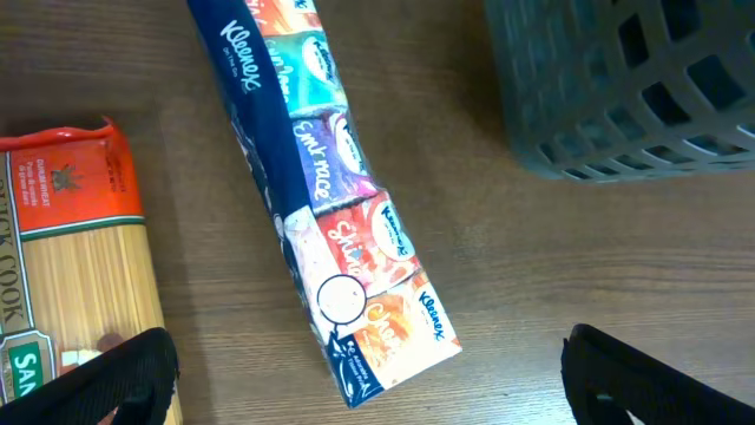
Q1. Starting at the orange spaghetti pack at pixel [79, 302] and applying the offset to the long Kleenex tissue pack at pixel [379, 319] twice, on which side of the long Kleenex tissue pack at pixel [379, 319] do you land, right or left?
A) right B) left
A1. A)

Q2. To touch the orange spaghetti pack at pixel [79, 302] and then the long Kleenex tissue pack at pixel [379, 319], should the gripper travel to the left or right?
A) left B) right
A2. B)

